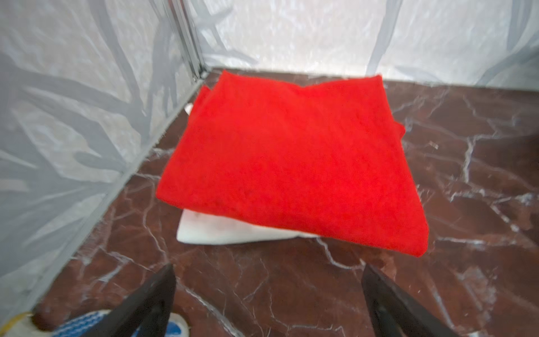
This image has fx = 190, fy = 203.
> Which side of the fingers is the white cloth at (203, 228) on, and how far over?
A: left 61 millimetres B: right 61 millimetres
A
> Along the gripper's pointing direction, how far is the fingertip plane from the white cloth at (203, 228)?
A: 51 millimetres B: 117 millimetres C: 77 millimetres D: 34 millimetres
C
